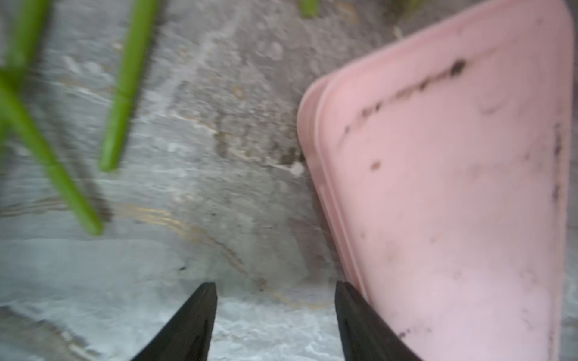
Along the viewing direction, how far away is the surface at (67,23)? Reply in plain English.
About 73 millimeters from the camera.
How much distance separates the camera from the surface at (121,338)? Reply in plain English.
107 millimeters or so.
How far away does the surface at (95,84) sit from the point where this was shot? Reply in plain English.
Around 78 millimeters.
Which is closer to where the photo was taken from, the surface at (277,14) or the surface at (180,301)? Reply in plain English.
The surface at (277,14) is nearer the lens.
